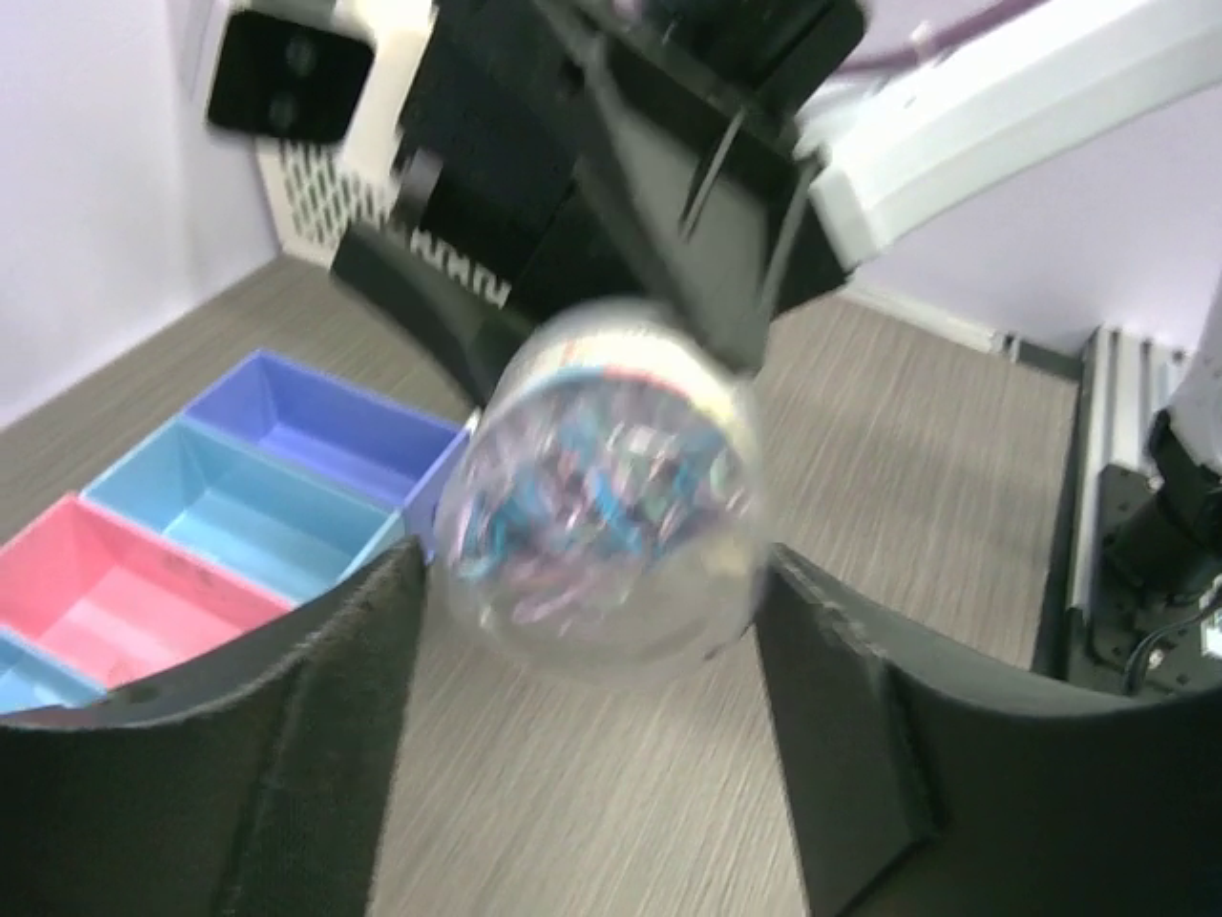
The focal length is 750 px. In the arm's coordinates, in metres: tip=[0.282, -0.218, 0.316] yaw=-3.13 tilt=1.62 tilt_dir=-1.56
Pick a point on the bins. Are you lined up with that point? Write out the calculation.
Bins: pixel (210, 507)
Spot straight below the gripper: (595, 554)
Gap right in the image: about -0.245 m
Gap up in the image: about 0.232 m
Image right, in the arm's axes = (cos(yaw), sin(yaw)) = (cos(-3.13), sin(-3.13)) = (-1.000, -0.012)
Image up, in the arm's axes = (-sin(yaw), cos(yaw)) = (0.012, -1.000)
Move = gap right * image right + gap up * image up = -0.245 * (-1.000, -0.012) + 0.232 * (0.012, -1.000) = (0.248, -0.229) m
New position = tip + move = (0.282, -0.218) + (0.248, -0.229) = (0.530, -0.447) m
Distance to move = sqrt(0.248^2 + (-0.229)^2) = 0.338 m
Lined up (within 0.02 m)? 0.338 >= 0.02, so no
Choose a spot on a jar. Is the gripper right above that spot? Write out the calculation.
Jar: pixel (602, 490)
Spot straight below the gripper: (595, 554)
Gap right in the image: about 0.000 m
Gap up in the image: about -0.005 m (measured parallel to the ground, though from here the point appears above the landing spot)
Image right, in the arm's axes = (cos(yaw), sin(yaw)) = (cos(-3.13), sin(-3.13)) = (-1.000, -0.012)
Image up, in the arm's axes = (-sin(yaw), cos(yaw)) = (0.012, -1.000)
Move = gap right * image right + gap up * image up = 0.000 * (-1.000, -0.012) + (-0.005) * (0.012, -1.000) = (0.000, 0.005) m
New position = tip + move = (0.282, -0.218) + (0.000, 0.005) = (0.282, -0.213) m
Distance to move = sqrt(0.000^2 + 0.005^2) = 0.005 m
Lined up (within 0.02 m)? 0.005 < 0.02, so yes
